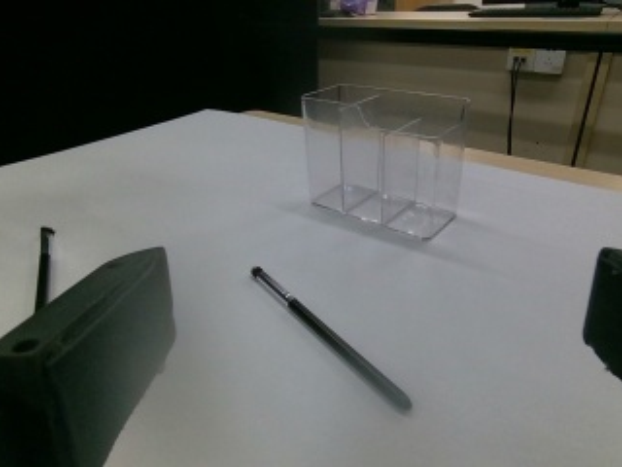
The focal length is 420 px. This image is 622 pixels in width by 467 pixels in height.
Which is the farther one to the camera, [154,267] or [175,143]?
[175,143]

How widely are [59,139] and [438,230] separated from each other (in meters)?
0.832

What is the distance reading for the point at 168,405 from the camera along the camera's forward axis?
217mm

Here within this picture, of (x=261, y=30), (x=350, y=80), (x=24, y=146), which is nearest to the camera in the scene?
(x=24, y=146)

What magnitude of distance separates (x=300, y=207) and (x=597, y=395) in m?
0.273

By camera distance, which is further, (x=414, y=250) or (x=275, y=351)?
(x=414, y=250)

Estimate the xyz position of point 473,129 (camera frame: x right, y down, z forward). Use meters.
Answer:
(0.597, -0.382, 1.509)

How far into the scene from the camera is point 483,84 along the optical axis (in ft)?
4.655

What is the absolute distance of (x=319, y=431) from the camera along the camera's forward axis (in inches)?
7.74

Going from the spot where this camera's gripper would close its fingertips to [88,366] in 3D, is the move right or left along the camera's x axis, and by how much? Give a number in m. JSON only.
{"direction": "left", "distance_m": 0.048}

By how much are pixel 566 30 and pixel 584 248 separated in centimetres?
87.2

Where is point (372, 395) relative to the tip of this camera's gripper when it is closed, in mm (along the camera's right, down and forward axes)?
(14, 75, 99)

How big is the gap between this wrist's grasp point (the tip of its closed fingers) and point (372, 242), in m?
0.229

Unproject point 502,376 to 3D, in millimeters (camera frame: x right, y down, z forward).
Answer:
(100, 74, 212)

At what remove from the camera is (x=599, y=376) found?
8.12 inches

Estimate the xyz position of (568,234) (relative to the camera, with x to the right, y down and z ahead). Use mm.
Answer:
(207, 1, 323)

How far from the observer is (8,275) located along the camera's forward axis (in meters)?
0.333

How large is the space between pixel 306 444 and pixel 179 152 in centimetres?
45.1

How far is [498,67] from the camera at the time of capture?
1366 millimetres

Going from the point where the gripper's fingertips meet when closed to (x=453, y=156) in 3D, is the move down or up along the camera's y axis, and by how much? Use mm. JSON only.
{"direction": "up", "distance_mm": 65}

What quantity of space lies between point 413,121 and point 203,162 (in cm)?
27.9

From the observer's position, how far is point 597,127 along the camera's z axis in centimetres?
126.5

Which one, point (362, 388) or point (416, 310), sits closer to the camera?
point (362, 388)

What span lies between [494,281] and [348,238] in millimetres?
117

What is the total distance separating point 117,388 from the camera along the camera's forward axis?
0.068 meters

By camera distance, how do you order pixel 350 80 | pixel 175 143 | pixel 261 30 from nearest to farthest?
pixel 175 143 → pixel 261 30 → pixel 350 80

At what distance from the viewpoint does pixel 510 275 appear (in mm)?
285
